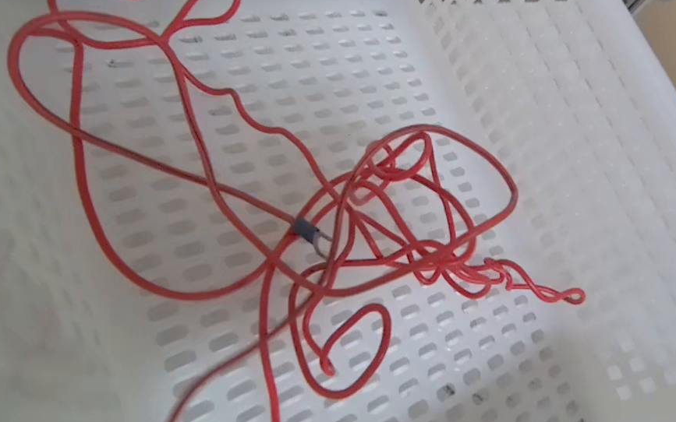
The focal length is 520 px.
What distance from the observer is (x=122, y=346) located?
0.652ft

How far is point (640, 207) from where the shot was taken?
0.227 metres

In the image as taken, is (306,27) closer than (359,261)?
No

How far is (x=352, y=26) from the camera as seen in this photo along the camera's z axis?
305 millimetres

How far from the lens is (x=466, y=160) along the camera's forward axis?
0.290 meters

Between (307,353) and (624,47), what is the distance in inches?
7.52

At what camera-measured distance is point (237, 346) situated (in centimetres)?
21.3

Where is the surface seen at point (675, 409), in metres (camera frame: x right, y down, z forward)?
(0.161, 0.090, 0.221)

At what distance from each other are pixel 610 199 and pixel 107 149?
0.731 ft

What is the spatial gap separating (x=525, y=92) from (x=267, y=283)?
0.164 metres

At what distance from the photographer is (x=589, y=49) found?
0.238 metres

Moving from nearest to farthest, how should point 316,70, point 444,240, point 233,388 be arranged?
point 233,388 < point 444,240 < point 316,70

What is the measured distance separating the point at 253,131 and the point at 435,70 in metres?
0.120

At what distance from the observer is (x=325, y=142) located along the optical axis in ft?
0.877

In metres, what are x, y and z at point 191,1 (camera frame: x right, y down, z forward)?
(-0.065, -0.092, 0.269)

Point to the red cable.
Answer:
[414,246]

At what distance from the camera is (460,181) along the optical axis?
28.3cm

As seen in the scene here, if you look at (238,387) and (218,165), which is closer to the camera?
(238,387)
